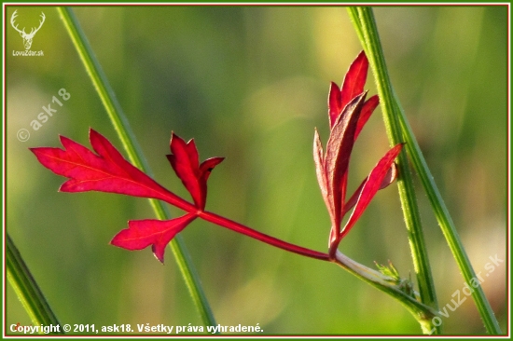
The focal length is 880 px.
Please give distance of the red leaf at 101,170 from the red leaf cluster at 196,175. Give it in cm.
1.8 centimetres or so.

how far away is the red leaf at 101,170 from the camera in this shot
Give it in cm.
The depth is 16.8 centimetres.

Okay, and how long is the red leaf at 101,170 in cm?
Looks like 3.2 centimetres.

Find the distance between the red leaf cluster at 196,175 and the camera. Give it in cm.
Roughly 17.2 centimetres.

